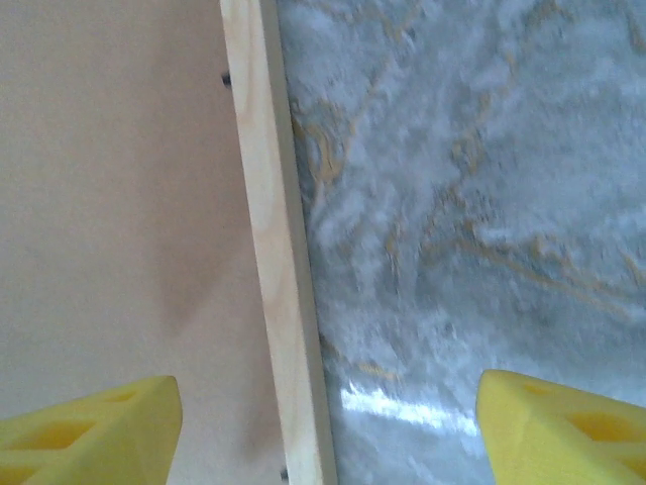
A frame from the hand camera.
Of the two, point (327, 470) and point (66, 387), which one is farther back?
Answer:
point (66, 387)
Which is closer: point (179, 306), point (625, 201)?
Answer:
point (625, 201)
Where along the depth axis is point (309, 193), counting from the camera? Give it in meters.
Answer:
0.151 m
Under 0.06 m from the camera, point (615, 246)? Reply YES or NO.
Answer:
NO
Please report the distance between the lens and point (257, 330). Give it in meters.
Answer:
0.159 m
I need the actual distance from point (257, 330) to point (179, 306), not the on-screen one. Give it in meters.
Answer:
0.038 m
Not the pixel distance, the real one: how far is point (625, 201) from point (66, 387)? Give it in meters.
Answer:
0.260 m
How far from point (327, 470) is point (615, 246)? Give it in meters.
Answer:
0.131 m
